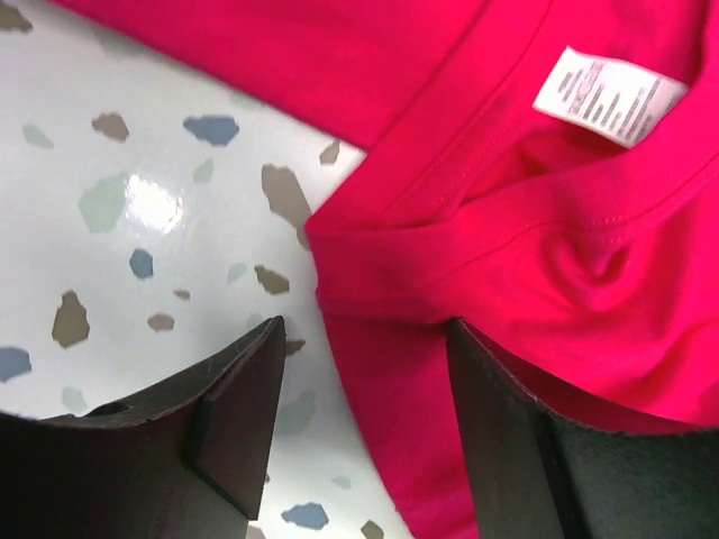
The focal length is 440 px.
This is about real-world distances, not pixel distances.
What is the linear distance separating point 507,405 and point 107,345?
130 mm

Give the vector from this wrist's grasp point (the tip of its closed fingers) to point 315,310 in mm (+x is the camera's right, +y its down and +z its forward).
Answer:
(-17, -6, 5)

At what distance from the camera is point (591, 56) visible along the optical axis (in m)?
0.139

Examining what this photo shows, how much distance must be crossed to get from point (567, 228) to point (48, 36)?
0.166 m

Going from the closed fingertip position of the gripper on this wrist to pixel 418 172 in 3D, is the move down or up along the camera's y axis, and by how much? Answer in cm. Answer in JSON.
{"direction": "up", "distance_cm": 5.1}

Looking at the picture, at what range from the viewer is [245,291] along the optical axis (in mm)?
149

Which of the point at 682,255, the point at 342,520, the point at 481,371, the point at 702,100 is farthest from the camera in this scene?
the point at 342,520

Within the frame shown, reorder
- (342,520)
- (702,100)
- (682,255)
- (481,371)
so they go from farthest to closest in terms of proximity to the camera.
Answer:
(342,520) → (682,255) → (702,100) → (481,371)

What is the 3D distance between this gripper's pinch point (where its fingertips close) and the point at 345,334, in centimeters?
1.0

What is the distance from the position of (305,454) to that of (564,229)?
0.125m

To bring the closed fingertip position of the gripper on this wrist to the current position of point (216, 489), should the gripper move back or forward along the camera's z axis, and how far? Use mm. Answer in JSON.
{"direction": "back", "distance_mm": 66}

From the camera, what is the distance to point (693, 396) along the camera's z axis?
177mm

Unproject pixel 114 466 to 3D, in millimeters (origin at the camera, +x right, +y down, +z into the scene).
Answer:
(-30, 22, 51)

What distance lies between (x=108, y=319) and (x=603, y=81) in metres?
0.176

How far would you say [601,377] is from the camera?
169 mm

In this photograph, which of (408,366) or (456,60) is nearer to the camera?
(456,60)

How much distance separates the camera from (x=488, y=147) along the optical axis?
5.42 inches

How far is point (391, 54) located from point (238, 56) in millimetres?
46

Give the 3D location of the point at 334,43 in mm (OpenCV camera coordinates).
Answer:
(-10, -70, 131)

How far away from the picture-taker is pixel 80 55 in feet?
0.408

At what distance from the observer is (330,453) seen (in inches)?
6.68

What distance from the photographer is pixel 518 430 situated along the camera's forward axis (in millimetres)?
79

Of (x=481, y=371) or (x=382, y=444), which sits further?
(x=382, y=444)

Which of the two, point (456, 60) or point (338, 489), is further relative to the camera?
point (338, 489)

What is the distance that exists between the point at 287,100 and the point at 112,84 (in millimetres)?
50

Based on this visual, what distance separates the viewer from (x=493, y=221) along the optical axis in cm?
14.7

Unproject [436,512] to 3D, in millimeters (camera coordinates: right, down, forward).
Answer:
(28, 96, 179)
